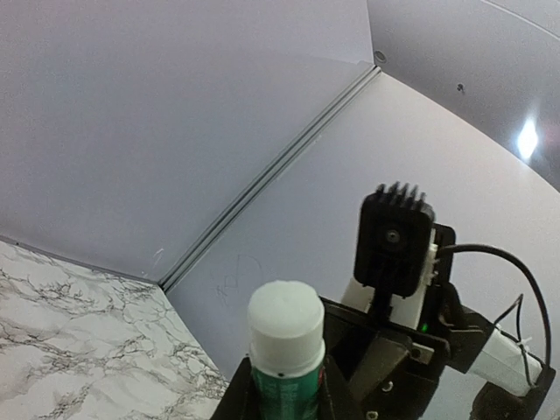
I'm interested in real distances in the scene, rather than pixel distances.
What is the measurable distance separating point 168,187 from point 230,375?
464mm

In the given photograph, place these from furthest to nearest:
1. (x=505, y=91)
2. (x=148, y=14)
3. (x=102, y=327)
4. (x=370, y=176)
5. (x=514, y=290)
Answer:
1. (x=505, y=91)
2. (x=370, y=176)
3. (x=514, y=290)
4. (x=102, y=327)
5. (x=148, y=14)

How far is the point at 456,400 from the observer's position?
0.492m

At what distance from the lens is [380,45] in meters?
1.990

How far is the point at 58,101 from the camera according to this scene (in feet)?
1.104

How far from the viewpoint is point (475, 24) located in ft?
4.484

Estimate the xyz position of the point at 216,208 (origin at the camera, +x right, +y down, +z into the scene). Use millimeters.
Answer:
(-186, -20, 786)

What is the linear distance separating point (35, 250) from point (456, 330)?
2.112ft

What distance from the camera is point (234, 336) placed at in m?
0.713

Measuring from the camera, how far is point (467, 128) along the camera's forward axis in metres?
0.705

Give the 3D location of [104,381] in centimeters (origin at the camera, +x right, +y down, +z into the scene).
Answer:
(-26.6, 24.4, 33.2)

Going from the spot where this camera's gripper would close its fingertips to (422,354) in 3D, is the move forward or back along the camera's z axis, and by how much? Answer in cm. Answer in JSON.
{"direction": "forward", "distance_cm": 4.6}

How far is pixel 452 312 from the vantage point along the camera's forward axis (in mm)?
221

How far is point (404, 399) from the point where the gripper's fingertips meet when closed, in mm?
94

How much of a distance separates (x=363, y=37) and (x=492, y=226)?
626 millimetres

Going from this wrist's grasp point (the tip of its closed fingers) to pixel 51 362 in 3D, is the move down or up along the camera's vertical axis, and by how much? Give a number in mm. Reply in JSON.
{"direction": "down", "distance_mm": 143}

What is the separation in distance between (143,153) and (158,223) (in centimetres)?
19.9

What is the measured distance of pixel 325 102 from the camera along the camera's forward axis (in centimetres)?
82.1

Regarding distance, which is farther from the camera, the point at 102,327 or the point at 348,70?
the point at 348,70

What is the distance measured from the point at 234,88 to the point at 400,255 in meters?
0.547

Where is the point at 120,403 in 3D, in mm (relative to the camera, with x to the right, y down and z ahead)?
(-238, 270, 321)

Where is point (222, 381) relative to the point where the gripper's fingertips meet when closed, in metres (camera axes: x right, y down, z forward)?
(-0.143, 0.323, 0.496)

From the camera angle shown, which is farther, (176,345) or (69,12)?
(176,345)

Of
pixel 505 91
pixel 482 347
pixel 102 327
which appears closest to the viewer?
pixel 482 347

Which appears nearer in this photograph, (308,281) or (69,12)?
(69,12)

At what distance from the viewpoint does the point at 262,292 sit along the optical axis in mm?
65

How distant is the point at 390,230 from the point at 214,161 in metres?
0.594
